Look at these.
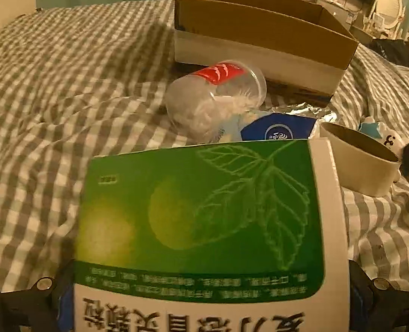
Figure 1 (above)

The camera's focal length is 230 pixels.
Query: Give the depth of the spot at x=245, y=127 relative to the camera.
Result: 15.4 cm
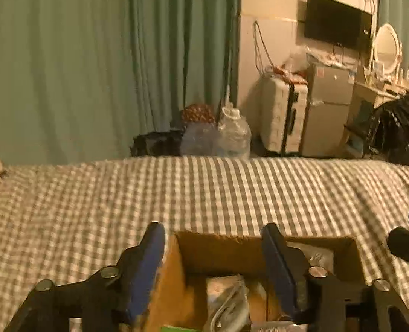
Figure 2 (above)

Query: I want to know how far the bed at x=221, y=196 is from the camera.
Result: 41.4 cm
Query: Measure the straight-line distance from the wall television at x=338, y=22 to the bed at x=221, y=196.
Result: 207.4 cm
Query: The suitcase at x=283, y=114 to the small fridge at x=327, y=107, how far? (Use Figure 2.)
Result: 39.9 cm
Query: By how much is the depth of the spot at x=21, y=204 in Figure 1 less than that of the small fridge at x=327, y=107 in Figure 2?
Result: 147.2 cm
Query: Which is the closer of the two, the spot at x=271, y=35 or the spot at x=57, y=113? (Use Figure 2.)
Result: the spot at x=57, y=113
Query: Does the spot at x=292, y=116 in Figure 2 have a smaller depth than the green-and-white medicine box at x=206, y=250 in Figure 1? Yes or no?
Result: no
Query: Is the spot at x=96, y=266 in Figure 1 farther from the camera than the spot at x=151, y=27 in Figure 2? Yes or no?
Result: no
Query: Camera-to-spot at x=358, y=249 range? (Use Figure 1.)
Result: 12.0 cm
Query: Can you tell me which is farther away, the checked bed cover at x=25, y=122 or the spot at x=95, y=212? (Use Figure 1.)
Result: the checked bed cover at x=25, y=122
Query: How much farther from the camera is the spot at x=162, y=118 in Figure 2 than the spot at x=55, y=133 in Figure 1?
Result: 197.3 cm
